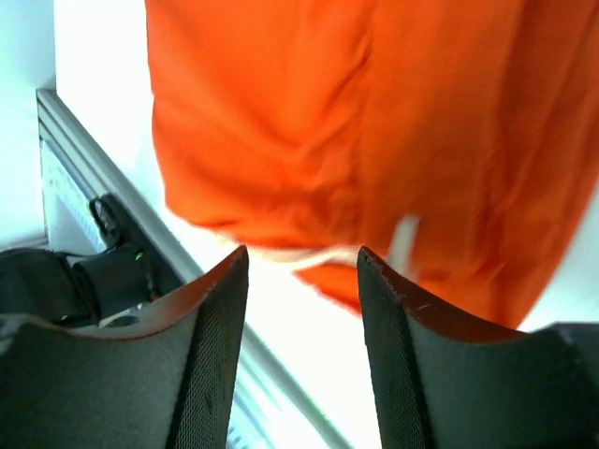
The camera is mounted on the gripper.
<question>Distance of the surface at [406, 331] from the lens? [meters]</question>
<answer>0.079 m</answer>
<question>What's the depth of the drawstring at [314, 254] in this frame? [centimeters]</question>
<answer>20.1 cm</answer>
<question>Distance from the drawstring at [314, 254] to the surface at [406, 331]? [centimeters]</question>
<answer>12.3 cm</answer>
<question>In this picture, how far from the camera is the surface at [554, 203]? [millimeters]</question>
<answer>131 mm</answer>
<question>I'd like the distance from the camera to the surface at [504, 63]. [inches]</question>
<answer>4.9 in</answer>
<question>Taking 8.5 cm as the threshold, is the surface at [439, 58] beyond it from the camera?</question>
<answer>yep</answer>
